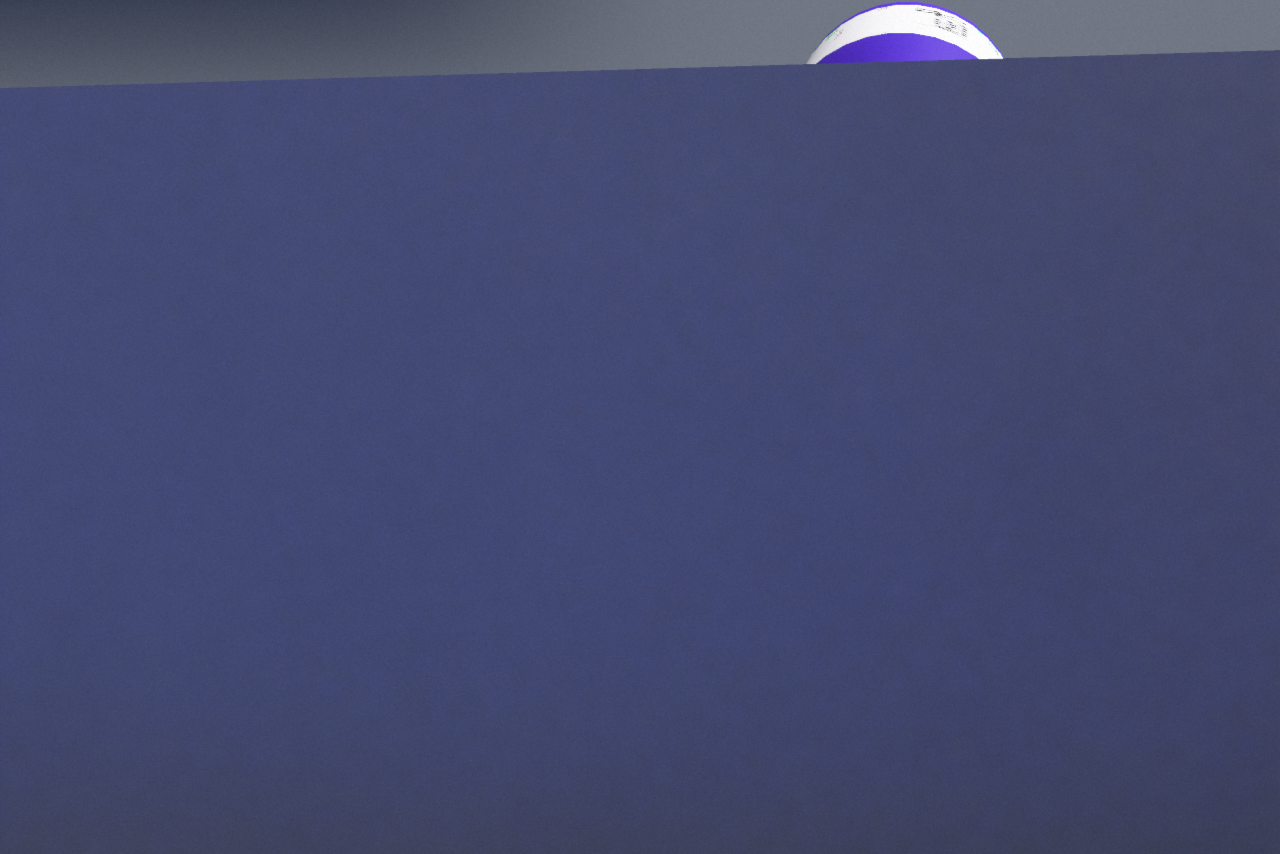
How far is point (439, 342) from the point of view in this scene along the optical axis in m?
0.60

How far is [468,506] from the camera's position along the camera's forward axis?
59.8 centimetres

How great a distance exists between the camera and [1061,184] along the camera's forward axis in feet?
1.90

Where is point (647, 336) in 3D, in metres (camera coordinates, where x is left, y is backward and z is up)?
(-0.001, -0.591, 0.018)

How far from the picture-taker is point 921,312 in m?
0.58

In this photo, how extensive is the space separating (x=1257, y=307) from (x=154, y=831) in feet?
0.81

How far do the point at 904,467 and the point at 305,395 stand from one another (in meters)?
0.12

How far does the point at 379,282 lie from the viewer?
59.6cm

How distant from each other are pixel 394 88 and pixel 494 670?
0.389 feet

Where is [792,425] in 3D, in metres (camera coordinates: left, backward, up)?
(-0.030, -0.589, 0.000)

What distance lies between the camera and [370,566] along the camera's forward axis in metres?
0.60

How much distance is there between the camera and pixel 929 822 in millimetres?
592

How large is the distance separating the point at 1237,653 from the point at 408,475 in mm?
168

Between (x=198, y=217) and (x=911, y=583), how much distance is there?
16.1 cm

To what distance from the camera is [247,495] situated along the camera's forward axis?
1.979ft

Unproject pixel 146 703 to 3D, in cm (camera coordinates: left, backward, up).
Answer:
(10.1, -60.9, -5.7)

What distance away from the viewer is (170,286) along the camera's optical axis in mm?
602

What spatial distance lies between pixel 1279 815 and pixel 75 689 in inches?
9.62
